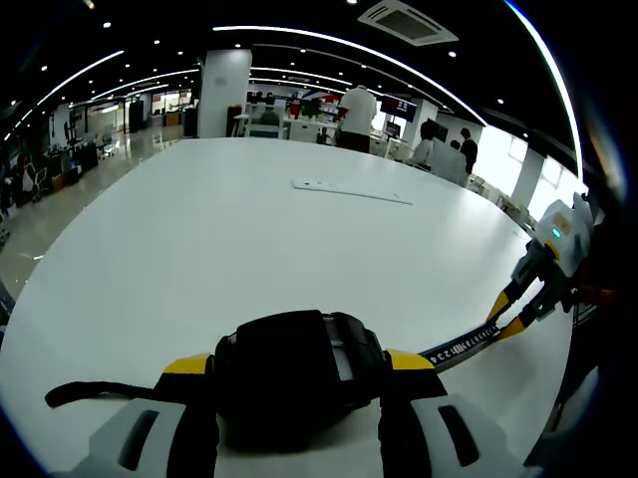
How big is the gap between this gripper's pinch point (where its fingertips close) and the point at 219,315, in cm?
8.9

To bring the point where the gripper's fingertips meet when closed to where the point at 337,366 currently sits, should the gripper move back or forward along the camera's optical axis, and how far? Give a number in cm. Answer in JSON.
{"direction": "back", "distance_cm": 4.9}

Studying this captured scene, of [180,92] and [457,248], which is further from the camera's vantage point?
[180,92]

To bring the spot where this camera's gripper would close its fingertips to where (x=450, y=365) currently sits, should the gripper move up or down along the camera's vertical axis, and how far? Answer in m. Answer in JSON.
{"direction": "down", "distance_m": 0.049}

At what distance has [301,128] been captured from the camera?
111.04 inches

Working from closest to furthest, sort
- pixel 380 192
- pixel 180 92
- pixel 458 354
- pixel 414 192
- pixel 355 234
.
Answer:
pixel 458 354 < pixel 355 234 < pixel 380 192 < pixel 414 192 < pixel 180 92

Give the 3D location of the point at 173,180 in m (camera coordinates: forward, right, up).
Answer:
(0.351, -0.272, 0.148)

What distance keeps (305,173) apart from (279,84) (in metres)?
7.01

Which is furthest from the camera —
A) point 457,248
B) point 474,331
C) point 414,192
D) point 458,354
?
point 414,192

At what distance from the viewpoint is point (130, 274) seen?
164 mm

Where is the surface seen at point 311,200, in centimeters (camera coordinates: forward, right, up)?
(36.1, 0.7, 9.2)

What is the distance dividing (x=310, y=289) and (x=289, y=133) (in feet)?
10.58

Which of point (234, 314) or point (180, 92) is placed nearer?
point (234, 314)

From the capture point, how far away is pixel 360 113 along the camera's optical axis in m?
2.18

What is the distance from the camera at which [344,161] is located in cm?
67.9

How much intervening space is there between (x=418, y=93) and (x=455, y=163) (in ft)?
16.79

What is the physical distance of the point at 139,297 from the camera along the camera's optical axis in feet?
0.49

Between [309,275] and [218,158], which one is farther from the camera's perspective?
[218,158]

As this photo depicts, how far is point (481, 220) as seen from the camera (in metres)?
0.59

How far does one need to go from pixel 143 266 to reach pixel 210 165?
34.9 centimetres

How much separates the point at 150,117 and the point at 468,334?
652.9 cm

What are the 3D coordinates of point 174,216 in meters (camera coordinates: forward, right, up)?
(0.256, -0.189, 0.052)

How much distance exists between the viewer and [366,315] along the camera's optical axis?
0.619 feet

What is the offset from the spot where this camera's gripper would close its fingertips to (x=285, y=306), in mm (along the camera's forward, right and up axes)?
(66, -23, 12)

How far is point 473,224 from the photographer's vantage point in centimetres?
50.4

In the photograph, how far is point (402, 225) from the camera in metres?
0.36

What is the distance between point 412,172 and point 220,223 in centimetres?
92.6
